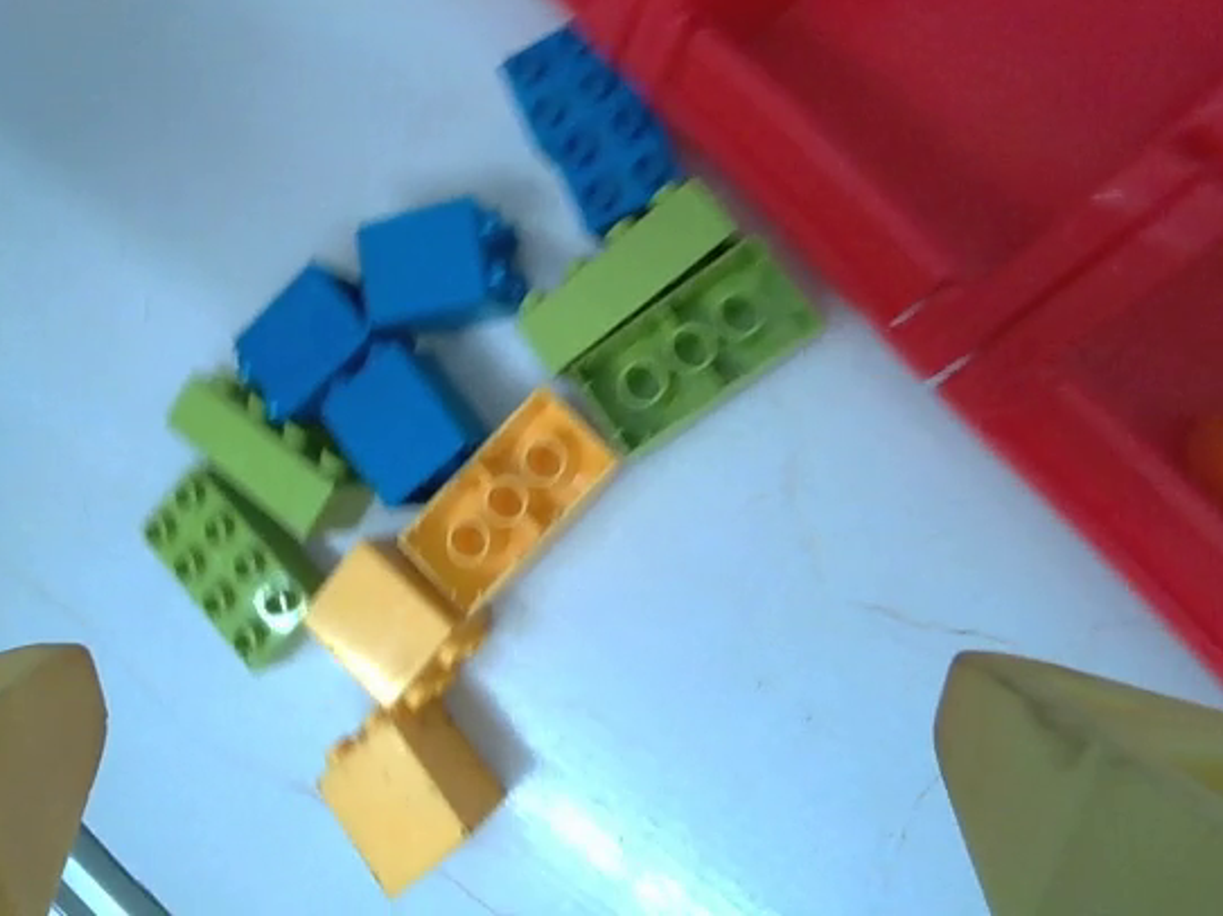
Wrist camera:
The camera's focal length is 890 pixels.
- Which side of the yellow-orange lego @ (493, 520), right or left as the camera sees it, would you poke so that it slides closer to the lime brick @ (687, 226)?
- Left
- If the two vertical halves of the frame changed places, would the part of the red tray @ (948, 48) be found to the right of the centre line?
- No
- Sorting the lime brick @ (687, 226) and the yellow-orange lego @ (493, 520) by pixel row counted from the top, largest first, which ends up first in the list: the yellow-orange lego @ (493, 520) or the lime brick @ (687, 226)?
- The yellow-orange lego
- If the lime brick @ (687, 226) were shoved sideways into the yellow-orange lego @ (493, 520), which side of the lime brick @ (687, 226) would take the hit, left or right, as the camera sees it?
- Left
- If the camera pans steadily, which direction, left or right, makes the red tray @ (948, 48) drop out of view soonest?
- Left
